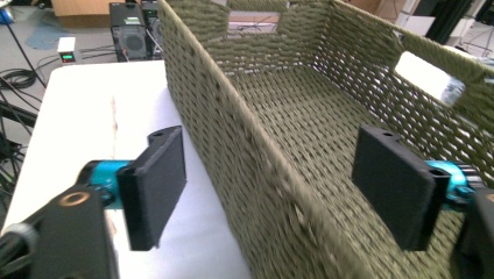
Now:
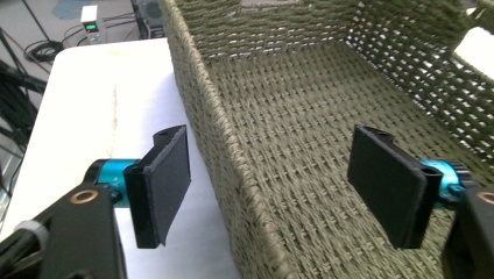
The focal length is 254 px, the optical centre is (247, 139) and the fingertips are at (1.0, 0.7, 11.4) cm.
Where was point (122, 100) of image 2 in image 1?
[122, 108]
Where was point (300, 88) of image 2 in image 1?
[277, 101]
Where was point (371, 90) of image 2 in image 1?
[335, 102]
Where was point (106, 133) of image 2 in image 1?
[107, 136]
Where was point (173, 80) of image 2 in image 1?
[168, 94]
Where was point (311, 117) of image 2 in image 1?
[289, 123]
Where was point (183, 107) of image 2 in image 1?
[179, 116]
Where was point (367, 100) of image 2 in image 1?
[333, 110]
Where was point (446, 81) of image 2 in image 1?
[392, 94]
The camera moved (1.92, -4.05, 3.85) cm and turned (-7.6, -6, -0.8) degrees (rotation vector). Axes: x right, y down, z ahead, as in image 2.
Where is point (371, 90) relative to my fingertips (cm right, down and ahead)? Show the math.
Match in image 1: (335, 102)
Lens distortion: small
Without the rotation = (335, 102) rotated by (7.6, 6, 0.8) degrees = (370, 66)
Disparity in y = 66 − 90 = -24 px
Pixels from centre = 66 − 139 = -73 px
Depth = (focal length × move down − pixels from centre × move ahead) ÷ disparity = (254 × (-4.05) − (-73) × 3.85) ÷ (-24) = (-1028.7 − (-281.05)) ÷ (-24) = -747.65 ÷ (-24) = 31.2 cm
Right of the camera = (x − centre x) × depth ÷ focal length = (371 − 247) × 31.2 ÷ 254 = 15.2 cm
Down from the camera = (y − centre y) × depth ÷ focal length = (90 − 139) × 31.2 ÷ 254 = -6.0 cm
From the fingertips = (right, down, depth) − fingertips = (15.2, -6.0, 31.2) − (1.0, 0.7, 11.4) = (14.2, -6.7, 19.8) cm
Between the fingers? no
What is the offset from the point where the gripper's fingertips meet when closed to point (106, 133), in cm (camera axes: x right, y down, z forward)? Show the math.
Match in image 1: (107, 136)
Lens distortion: small
Without the rotation = (107, 136) rotated by (7.6, 6, 0.8) degrees = (139, 101)
Disparity in x = 139 − 106 = 33 px
Pixels from centre = 139 − 247 = -108 px
Depth = (focal length × move right − pixels from centre × move ahead) ÷ disparity = (254 × 1.92 − (-108) × 3.85) ÷ 33 = (487.68 − (-415.8)) ÷ 33 = 903.48 ÷ 33 = 27.4 cm
Right of the camera = (x − centre x) × depth ÷ focal length = (106 − 247) × 27.4 ÷ 254 = -15.2 cm
Down from the camera = (y − centre y) × depth ÷ focal length = (133 − 139) × 27.4 ÷ 254 = -0.6 cm
From the fingertips = (right, down, depth) − fingertips = (-15.2, -0.6, 27.4) − (1.0, 0.7, 11.4) = (-16.2, -1.3, 16.0) cm
Between the fingers? no
